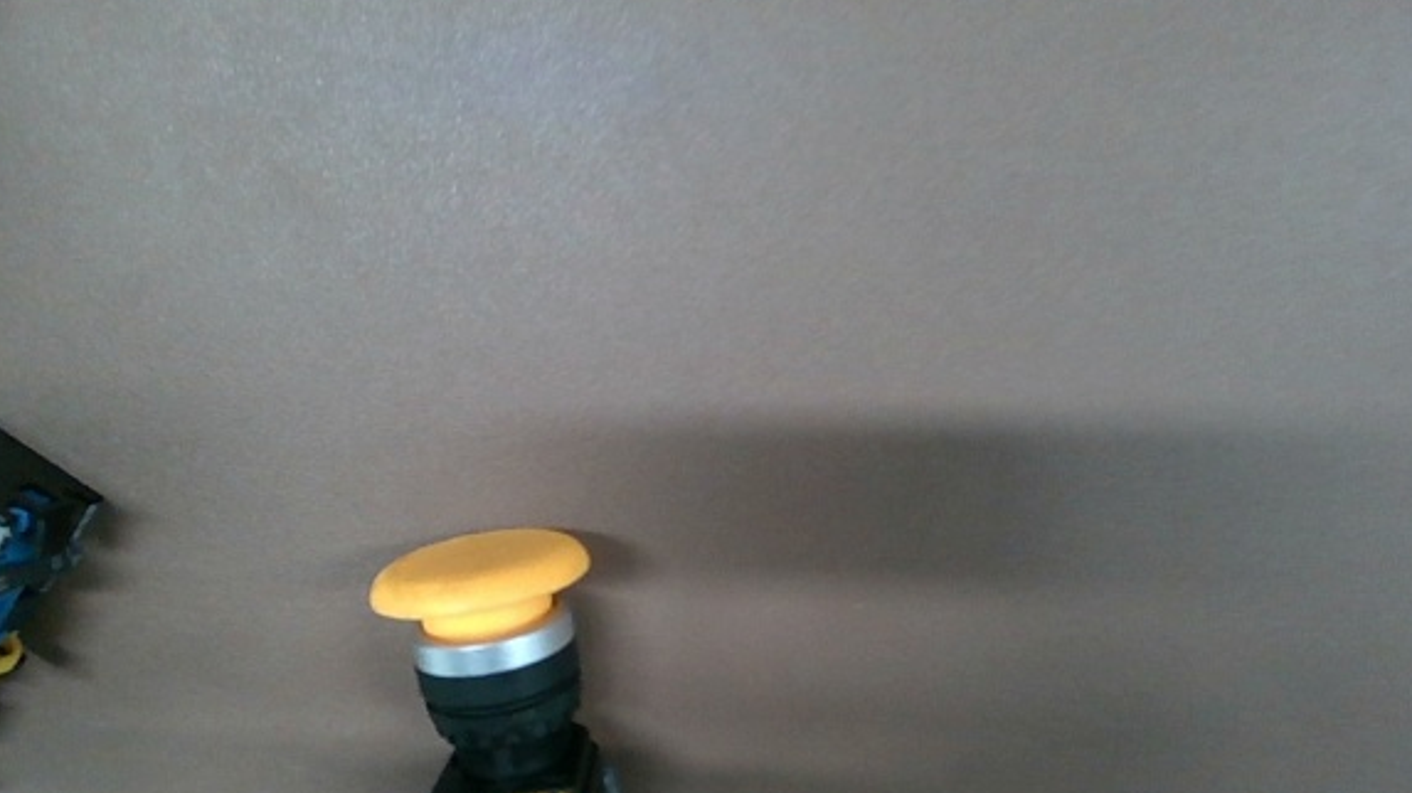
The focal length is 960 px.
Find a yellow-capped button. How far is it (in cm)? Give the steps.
Location: (486, 587)
Opposite edges: (373, 605), (587, 569)
Size in the image = √((587 − 373)² + (605 − 569)²) = 217 px
Physical size ≈ 3.7 cm
Depth = focal length × physical size ÷ size in the image = 960 × 3.7 ÷ 217 = 16.4 cm
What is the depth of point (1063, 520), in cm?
17.8
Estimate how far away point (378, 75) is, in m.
0.170
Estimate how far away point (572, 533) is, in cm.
18.6
